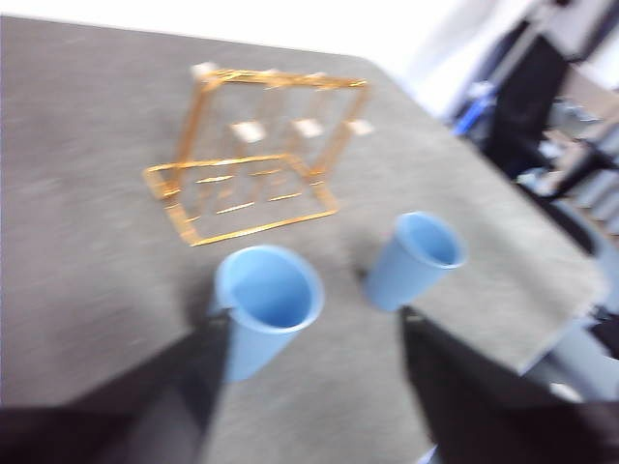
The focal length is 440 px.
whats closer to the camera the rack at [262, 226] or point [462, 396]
Point [462, 396] is closer.

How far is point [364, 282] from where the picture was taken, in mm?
Estimated at 556mm.

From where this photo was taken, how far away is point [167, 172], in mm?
Looks like 543mm.

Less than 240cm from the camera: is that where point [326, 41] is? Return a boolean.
true

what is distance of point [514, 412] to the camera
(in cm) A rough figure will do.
Approximately 7cm.

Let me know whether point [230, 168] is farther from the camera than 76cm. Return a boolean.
false

